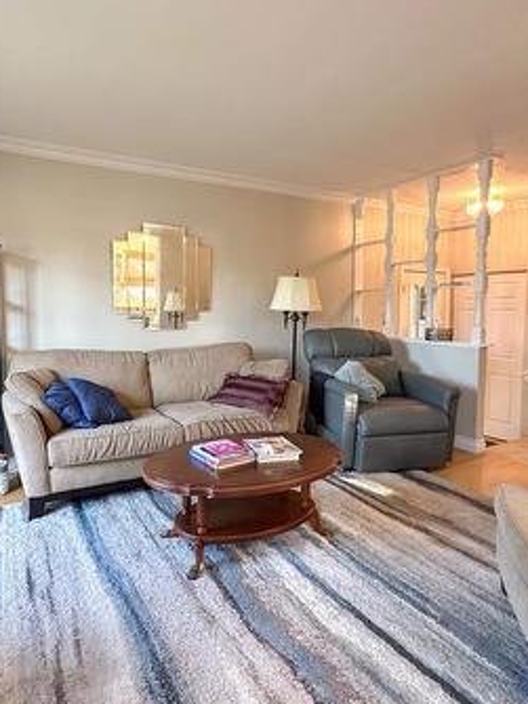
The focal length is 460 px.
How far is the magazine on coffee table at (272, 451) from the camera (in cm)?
241.8
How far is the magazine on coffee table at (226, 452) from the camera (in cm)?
235.0
